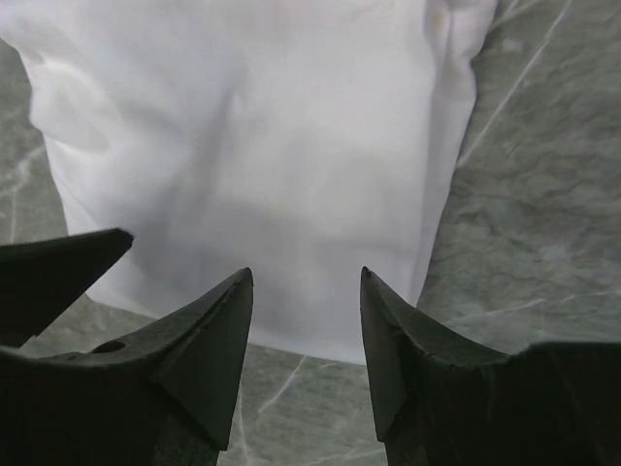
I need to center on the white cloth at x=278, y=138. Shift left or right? Left
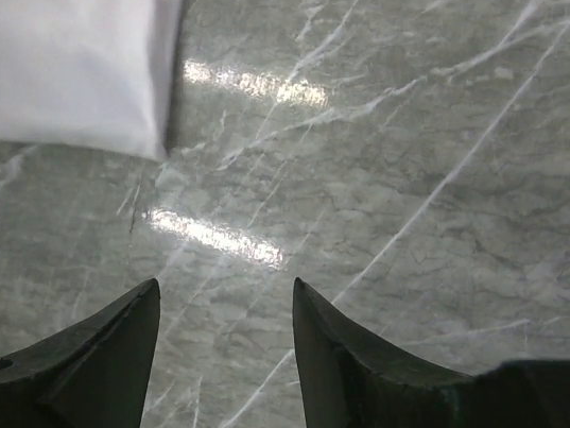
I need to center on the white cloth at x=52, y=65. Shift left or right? Left
